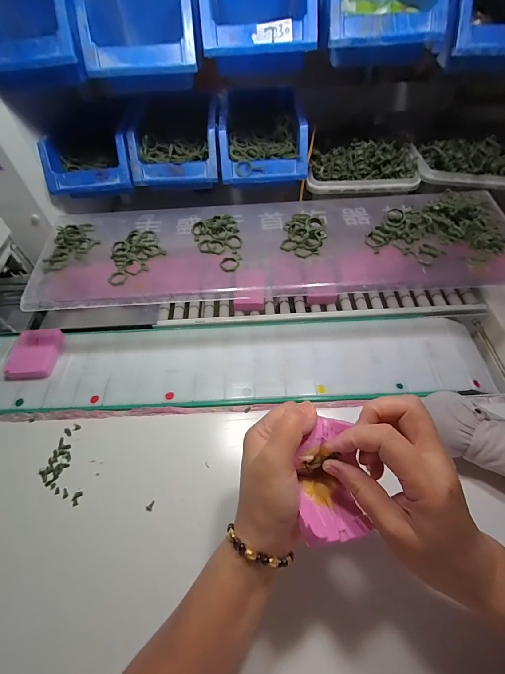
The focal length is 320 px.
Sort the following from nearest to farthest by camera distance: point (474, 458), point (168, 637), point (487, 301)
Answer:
point (168, 637)
point (474, 458)
point (487, 301)

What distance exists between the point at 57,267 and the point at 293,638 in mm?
465

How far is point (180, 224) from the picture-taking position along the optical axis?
17.45 inches

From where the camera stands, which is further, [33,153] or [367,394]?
[33,153]

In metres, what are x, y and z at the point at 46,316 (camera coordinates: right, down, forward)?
(-0.321, -0.031, 0.498)

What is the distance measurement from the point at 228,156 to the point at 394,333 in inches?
13.18

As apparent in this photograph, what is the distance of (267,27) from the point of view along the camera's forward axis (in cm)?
33.5

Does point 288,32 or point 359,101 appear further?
point 359,101

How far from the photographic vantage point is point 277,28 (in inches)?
13.21

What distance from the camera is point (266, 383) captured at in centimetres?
40.6

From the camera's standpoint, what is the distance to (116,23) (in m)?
0.407

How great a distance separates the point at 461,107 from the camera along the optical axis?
1.696ft

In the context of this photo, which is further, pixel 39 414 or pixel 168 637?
pixel 39 414

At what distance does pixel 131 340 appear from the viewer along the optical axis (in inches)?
17.85

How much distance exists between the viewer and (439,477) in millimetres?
202

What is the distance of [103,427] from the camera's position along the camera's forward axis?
0.386 meters

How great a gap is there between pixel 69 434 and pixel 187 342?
18.0 centimetres

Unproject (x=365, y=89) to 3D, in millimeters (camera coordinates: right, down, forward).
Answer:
(183, -401, 518)

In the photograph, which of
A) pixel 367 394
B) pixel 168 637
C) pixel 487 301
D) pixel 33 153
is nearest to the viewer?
pixel 168 637

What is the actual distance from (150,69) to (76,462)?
1.461 feet

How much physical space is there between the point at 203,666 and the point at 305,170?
20.61 inches

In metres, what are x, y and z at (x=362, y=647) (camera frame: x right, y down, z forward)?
(0.092, 0.259, 0.266)

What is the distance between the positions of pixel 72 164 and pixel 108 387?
34.8 cm
